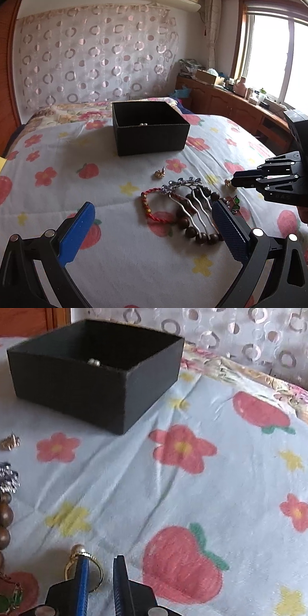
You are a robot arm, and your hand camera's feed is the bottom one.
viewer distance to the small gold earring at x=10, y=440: 7 inches
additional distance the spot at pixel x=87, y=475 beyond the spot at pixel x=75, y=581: 3 inches
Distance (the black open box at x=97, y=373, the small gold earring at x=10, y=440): 3 inches
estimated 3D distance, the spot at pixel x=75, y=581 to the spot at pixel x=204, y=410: 8 inches
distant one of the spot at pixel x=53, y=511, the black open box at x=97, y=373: the black open box at x=97, y=373
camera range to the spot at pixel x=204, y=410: 10 inches
